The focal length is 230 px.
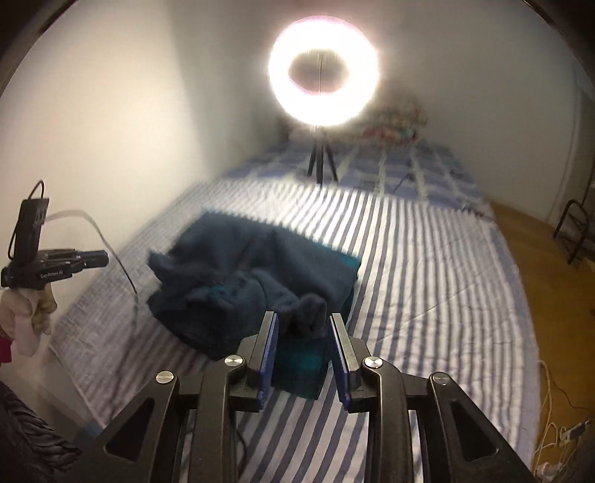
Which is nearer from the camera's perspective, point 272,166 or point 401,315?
point 401,315

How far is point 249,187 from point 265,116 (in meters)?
0.543

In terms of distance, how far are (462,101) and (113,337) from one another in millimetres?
1859

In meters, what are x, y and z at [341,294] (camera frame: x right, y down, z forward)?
(0.056, 0.055, 0.290)

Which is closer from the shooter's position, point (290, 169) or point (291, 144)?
point (290, 169)

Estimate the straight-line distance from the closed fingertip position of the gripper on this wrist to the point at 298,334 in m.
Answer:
0.142

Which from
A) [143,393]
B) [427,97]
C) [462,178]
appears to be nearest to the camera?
[143,393]

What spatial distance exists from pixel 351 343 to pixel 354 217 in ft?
1.552

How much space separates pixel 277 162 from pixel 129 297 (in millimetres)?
737

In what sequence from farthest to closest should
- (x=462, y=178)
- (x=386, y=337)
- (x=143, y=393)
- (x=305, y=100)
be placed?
(x=462, y=178)
(x=305, y=100)
(x=386, y=337)
(x=143, y=393)

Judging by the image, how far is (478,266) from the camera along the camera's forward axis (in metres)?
0.370

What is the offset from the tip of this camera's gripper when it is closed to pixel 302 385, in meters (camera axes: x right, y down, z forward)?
(0.004, 0.122, 0.109)

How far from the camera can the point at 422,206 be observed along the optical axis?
0.540 metres

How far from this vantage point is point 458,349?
0.266 metres

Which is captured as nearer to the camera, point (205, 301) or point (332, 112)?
point (205, 301)

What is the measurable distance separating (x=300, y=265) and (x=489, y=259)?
428mm

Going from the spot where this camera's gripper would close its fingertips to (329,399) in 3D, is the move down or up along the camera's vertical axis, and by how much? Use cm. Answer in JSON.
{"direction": "down", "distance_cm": 14.1}

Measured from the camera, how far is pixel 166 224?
1.882ft

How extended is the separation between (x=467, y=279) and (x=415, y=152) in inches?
32.70

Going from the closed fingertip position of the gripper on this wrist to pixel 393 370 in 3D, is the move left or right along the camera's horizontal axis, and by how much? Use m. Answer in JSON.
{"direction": "right", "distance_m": 0.033}

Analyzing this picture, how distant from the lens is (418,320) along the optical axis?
1.018 ft

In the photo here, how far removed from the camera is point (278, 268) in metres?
0.324

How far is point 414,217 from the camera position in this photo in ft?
1.669

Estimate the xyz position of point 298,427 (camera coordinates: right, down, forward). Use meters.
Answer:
(0.000, 0.206, 0.208)

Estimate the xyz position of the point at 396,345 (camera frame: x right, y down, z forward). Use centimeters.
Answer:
(14.3, 13.5, 28.9)

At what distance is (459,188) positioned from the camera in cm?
65.9

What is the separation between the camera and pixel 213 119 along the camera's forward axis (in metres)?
0.732
